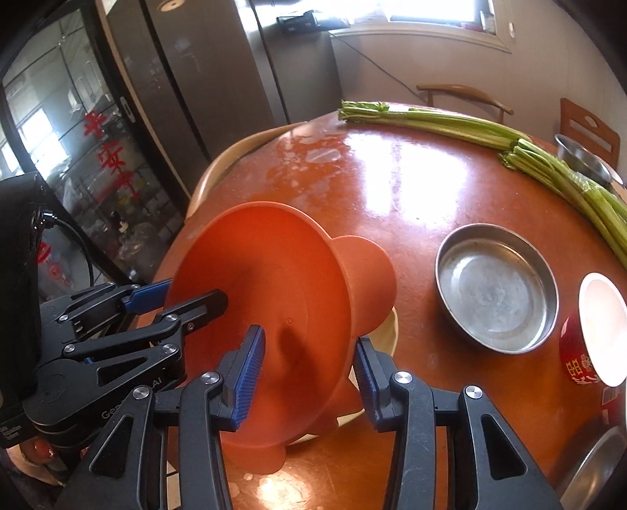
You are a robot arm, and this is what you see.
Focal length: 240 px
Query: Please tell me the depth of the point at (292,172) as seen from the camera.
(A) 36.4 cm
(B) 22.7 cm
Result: A
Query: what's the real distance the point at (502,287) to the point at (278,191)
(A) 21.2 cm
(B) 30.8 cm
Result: B
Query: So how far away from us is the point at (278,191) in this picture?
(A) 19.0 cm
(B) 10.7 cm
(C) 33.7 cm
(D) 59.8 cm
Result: C
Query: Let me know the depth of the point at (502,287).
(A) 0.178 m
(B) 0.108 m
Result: A
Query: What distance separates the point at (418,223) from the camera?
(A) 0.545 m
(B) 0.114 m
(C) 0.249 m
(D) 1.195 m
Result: C
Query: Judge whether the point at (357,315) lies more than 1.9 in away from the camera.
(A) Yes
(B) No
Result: A
